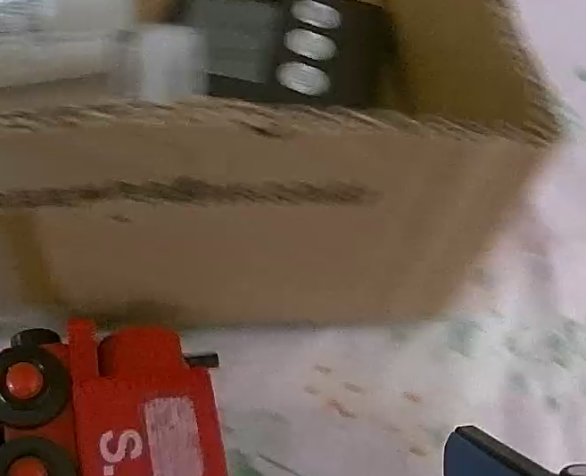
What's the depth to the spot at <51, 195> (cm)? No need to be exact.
Its depth is about 11cm.
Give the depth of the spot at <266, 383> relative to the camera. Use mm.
About 165mm from the camera.
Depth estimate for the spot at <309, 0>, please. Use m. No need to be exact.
Roughly 0.20m.
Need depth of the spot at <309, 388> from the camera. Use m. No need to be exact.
Roughly 0.17m.
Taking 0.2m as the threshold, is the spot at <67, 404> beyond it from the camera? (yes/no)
No.
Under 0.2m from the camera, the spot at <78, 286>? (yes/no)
Yes.
